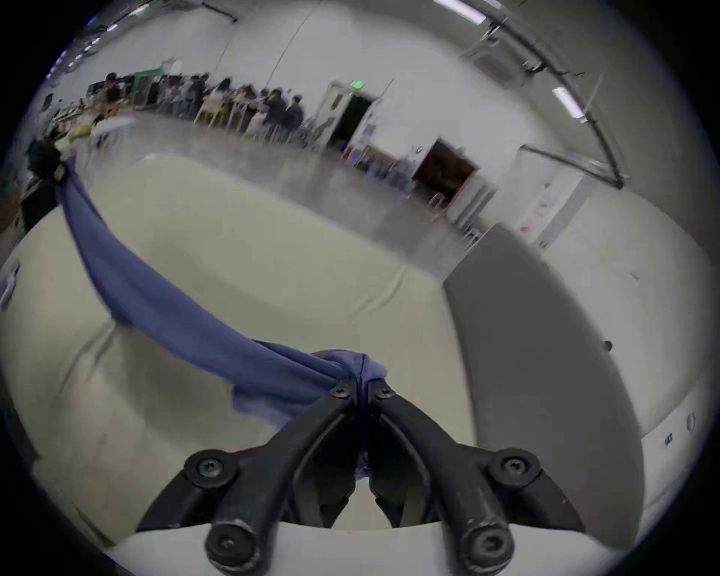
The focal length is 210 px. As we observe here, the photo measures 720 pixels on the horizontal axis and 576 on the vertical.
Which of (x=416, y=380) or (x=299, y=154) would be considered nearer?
(x=416, y=380)

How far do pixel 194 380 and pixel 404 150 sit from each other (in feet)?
22.176

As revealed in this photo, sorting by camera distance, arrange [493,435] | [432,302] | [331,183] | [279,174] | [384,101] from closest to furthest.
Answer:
[493,435] → [432,302] → [279,174] → [331,183] → [384,101]

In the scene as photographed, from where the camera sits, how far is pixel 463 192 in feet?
18.220

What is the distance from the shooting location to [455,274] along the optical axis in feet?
3.537

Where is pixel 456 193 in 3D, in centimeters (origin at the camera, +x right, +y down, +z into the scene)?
(309.6, -303.1, 597.3)

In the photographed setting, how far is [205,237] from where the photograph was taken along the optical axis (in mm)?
583

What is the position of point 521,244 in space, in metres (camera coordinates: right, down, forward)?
(0.669, -0.180, 0.709)

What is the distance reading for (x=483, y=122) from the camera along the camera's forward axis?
435.8cm

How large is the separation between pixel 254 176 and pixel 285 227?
1.972m

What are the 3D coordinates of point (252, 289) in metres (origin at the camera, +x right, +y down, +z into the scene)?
(-0.303, 0.003, 0.556)

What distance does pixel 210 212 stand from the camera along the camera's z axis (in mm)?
675

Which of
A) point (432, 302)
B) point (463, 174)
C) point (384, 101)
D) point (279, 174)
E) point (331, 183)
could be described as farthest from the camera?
point (463, 174)

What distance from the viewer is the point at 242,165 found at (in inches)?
88.21

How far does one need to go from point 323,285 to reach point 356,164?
18.966 feet

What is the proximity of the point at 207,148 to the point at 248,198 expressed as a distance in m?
2.717

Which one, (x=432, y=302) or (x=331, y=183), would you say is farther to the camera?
(x=331, y=183)

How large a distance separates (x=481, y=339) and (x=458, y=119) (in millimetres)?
6777

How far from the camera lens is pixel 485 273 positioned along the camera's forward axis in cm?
85.9

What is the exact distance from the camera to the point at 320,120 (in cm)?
494.7

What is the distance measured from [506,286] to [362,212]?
250.5 centimetres

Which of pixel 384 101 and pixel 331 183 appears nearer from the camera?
pixel 331 183

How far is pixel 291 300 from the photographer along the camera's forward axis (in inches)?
23.59
